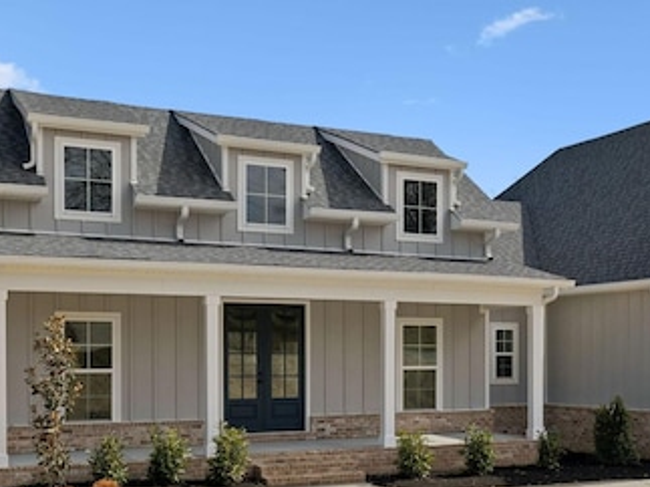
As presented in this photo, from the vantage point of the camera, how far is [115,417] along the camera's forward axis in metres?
16.4

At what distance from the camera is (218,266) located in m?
15.3

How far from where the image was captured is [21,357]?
15971 mm

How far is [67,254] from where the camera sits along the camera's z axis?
1471cm

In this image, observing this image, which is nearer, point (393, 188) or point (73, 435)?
point (73, 435)

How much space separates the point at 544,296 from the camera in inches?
704

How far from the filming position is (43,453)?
1380 centimetres

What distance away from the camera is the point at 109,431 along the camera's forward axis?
16.3 metres

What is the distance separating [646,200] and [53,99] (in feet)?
38.3

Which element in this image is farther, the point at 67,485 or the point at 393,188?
the point at 393,188

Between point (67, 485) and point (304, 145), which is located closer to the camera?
point (67, 485)

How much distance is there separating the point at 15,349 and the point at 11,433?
130 cm

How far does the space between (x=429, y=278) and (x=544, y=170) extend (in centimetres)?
998

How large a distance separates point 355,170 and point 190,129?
3193 millimetres

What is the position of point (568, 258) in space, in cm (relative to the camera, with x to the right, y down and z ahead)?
(524, 31, 2121)

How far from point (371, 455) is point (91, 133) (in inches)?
273

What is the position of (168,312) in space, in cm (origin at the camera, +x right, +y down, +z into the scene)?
(-258, 116, 1692)

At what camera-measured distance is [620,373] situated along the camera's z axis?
18886 mm

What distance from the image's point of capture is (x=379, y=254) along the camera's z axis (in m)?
18.6

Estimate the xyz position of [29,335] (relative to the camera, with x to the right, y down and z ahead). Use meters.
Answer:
(-4.56, 1.44, 16.08)

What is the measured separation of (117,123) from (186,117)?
287 cm
